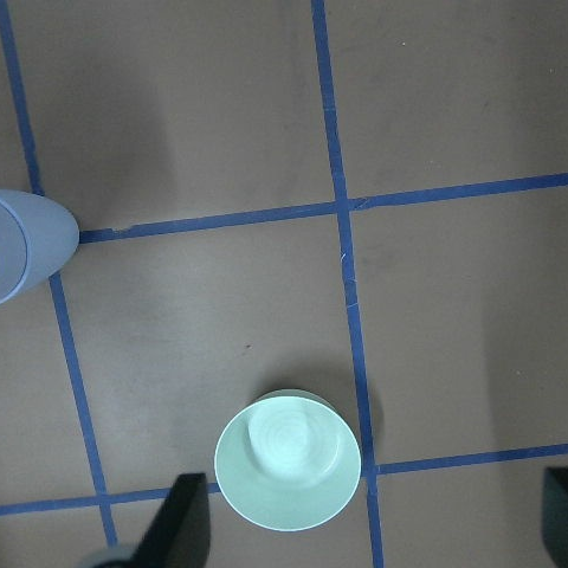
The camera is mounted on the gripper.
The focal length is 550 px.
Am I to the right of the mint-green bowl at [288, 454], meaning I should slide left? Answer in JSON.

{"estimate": true}

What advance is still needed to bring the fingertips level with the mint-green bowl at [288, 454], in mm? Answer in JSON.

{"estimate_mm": 325}

